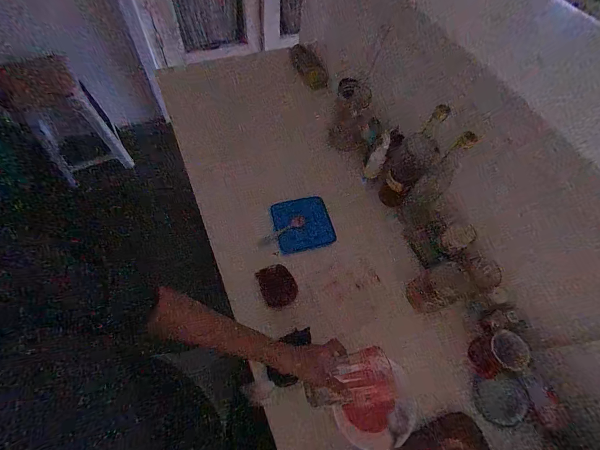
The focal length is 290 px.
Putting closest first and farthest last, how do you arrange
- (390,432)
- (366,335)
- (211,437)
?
(211,437) < (390,432) < (366,335)

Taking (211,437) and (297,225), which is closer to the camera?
(211,437)

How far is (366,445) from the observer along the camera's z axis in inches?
19.04

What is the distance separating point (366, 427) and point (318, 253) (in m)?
0.345

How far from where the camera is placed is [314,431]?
50.8 centimetres

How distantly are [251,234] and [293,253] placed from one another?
0.114 m

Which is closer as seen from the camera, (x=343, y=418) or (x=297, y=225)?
(x=343, y=418)

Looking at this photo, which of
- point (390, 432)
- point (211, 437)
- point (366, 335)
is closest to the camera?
point (211, 437)

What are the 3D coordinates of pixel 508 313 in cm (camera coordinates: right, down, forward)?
(41.2, 17.5, 58.4)

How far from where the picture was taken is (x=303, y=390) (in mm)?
535

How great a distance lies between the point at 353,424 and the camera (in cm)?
50.2

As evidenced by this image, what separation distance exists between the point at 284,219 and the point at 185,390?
1.318ft

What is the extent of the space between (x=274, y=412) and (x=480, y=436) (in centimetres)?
36.9

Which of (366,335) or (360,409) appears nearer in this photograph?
(360,409)

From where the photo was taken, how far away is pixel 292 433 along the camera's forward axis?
1.655 feet

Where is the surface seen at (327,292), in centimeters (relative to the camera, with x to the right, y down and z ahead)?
(6.5, 15.8, 69.2)

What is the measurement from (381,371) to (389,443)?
0.348ft

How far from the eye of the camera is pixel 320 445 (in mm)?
496

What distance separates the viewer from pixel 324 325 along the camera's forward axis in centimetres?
68.1

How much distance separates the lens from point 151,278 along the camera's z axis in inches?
16.47

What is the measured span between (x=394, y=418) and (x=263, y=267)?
0.382 m

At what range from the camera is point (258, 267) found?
676mm

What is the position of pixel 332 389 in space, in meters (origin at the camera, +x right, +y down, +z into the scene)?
(0.059, 0.296, 0.532)
